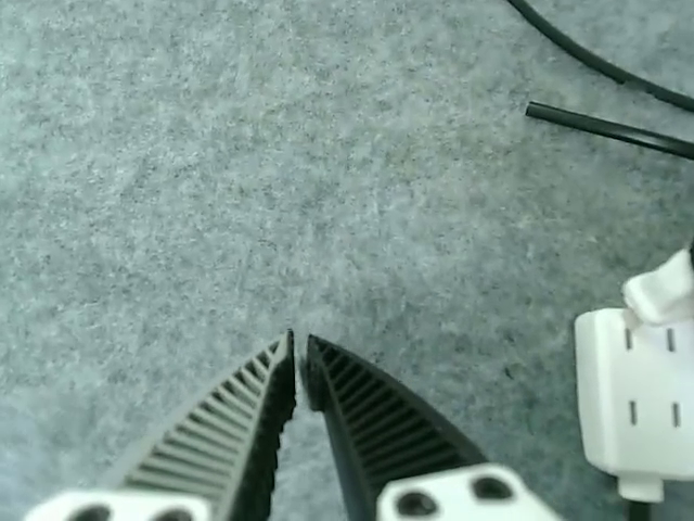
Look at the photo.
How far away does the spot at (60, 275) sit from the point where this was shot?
193 mm from the camera.
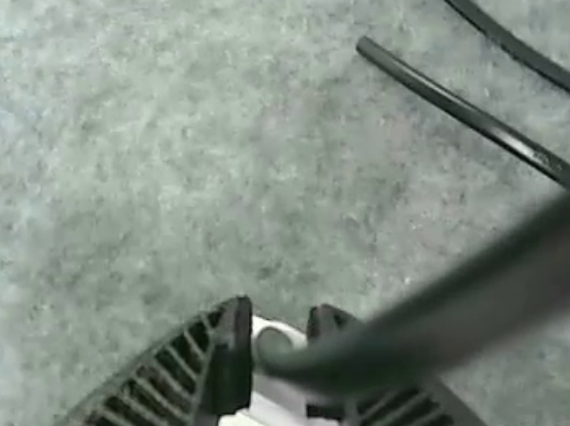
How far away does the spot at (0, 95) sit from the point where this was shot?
267 mm from the camera.
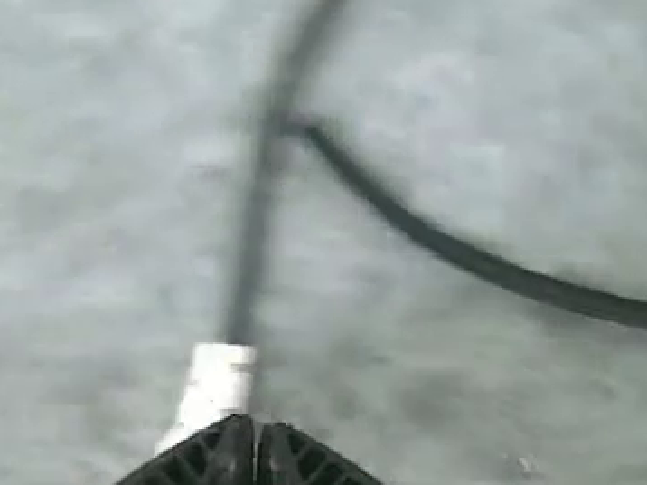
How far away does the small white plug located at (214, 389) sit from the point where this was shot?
138 mm from the camera.
